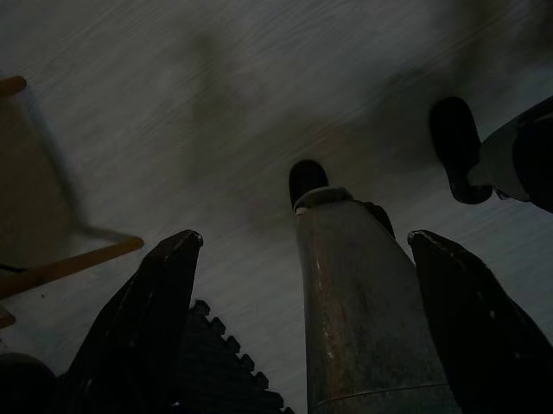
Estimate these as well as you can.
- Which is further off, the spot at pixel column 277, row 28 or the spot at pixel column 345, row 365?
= spot at pixel column 277, row 28
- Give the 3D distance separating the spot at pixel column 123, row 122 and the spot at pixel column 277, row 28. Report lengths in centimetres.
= 31.7
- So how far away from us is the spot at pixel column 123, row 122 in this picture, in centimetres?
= 62.6
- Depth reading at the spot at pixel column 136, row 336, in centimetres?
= 6.7
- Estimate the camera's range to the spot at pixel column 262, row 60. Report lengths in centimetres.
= 58.9
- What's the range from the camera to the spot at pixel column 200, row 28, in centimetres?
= 58.8
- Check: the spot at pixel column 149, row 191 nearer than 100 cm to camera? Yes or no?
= yes
